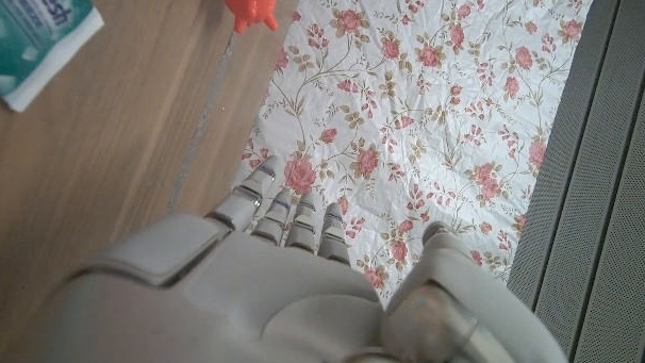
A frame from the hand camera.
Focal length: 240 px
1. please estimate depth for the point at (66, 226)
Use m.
0.15 m
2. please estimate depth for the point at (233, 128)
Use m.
0.42 m
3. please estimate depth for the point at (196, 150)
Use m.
0.30 m
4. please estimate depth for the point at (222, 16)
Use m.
0.26 m
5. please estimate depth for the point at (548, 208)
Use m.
1.30 m
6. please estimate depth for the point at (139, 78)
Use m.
0.18 m
